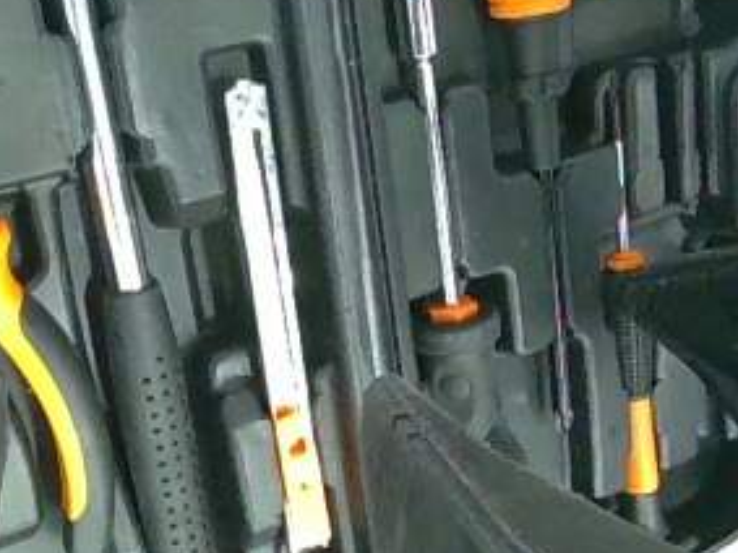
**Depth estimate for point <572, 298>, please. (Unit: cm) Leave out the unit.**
30.1

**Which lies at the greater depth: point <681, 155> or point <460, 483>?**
point <681, 155>

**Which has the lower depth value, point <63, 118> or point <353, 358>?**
point <63, 118>

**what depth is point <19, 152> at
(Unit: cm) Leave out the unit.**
20.6

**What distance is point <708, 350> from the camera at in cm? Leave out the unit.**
28.8

